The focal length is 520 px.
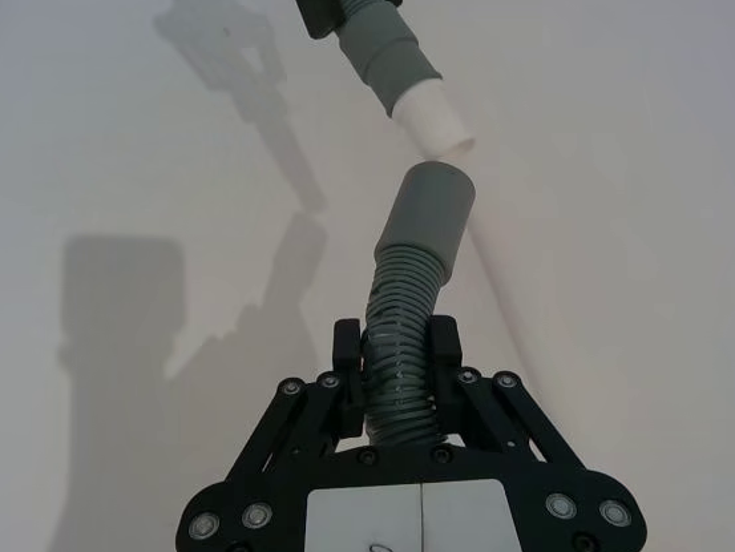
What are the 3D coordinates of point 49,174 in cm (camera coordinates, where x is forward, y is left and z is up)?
(24.5, 14.8, 4.7)

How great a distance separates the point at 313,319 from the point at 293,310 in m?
0.01

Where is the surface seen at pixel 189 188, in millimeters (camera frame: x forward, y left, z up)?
(284, 96, 48)

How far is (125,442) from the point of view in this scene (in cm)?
22.0

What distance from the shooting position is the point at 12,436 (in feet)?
0.65

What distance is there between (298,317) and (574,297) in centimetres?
25.9

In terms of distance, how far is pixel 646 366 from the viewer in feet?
1.37

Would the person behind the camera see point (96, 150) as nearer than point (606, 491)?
No

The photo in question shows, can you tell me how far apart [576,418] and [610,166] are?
0.21 m

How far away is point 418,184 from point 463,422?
83 mm

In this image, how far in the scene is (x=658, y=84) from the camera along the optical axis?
1.360ft

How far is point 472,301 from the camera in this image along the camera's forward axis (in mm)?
392

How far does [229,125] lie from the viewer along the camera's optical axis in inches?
12.46

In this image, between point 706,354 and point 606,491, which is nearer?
point 606,491

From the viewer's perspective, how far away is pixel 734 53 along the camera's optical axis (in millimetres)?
395

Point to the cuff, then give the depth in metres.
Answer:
(428, 208), 0.179 metres

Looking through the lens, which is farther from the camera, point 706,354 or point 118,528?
point 706,354

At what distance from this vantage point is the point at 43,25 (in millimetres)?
272
